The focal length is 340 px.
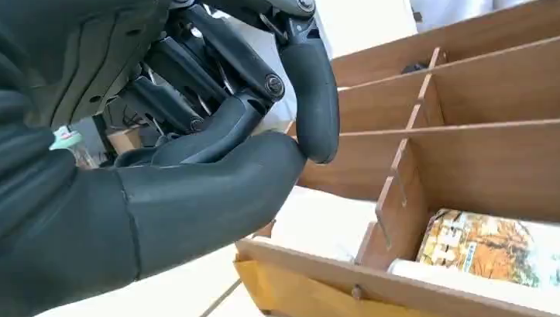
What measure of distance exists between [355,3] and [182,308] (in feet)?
1.29

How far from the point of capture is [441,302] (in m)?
0.12

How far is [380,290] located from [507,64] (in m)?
0.14

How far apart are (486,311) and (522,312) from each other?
1.1 cm

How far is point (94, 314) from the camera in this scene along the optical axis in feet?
1.10

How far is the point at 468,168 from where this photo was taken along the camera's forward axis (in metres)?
0.17

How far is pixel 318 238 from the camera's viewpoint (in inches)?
8.29

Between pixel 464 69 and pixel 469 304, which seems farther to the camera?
pixel 464 69

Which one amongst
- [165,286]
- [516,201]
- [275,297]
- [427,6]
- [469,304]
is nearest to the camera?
[469,304]

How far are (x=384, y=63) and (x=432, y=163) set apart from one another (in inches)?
4.02

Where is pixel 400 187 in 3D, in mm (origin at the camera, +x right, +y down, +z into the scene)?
(63, 15, 173)

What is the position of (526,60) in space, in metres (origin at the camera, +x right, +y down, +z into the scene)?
(0.128, -0.051, 0.169)

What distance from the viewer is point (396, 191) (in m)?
0.17

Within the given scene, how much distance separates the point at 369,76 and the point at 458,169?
0.12 meters

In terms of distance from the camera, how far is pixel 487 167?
16.0cm

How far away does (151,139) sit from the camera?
0.83m

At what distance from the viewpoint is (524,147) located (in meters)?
0.14

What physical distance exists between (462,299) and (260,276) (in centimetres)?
13.0

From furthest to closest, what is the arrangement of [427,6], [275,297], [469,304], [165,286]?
[427,6], [165,286], [275,297], [469,304]

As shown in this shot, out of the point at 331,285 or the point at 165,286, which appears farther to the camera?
the point at 165,286

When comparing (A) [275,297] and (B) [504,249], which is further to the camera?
(A) [275,297]

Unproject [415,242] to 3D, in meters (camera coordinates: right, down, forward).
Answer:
(0.075, 0.047, 0.183)

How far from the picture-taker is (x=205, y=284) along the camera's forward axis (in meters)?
0.31
